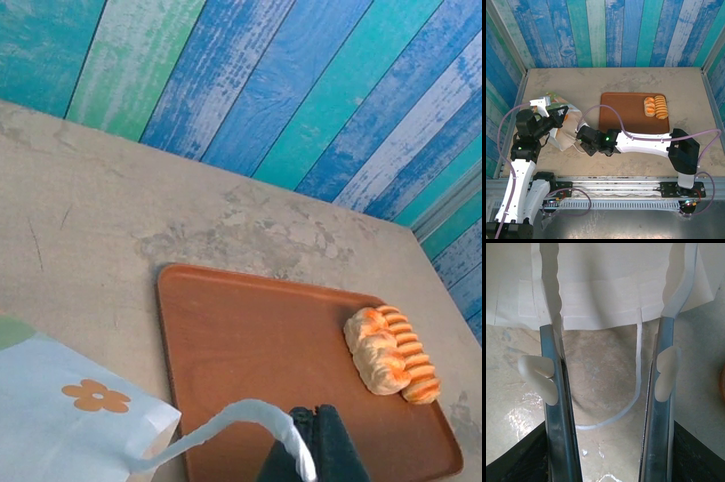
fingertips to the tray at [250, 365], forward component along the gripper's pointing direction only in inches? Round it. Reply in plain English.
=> Approximately 12 inches.
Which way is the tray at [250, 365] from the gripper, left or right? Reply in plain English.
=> From what I can see, left.
